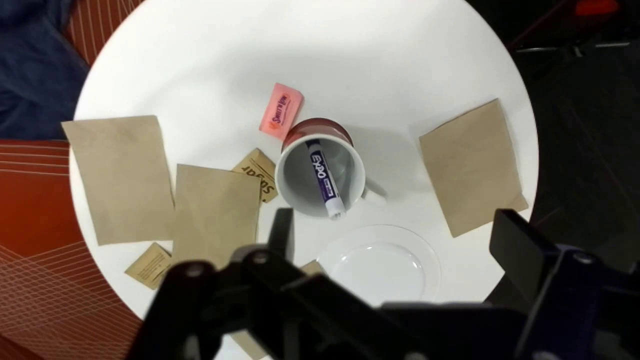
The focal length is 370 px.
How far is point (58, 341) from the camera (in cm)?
87.5
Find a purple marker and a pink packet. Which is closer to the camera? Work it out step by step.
Purple marker: pixel (334, 204), depth ≈ 37.8 cm
Pink packet: pixel (285, 100), depth ≈ 42.7 cm
Comparison: 37.8 < 42.7
Closer to the camera: purple marker
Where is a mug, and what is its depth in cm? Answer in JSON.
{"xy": [296, 183], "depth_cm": 42.9}
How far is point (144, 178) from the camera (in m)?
0.46
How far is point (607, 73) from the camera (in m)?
1.16
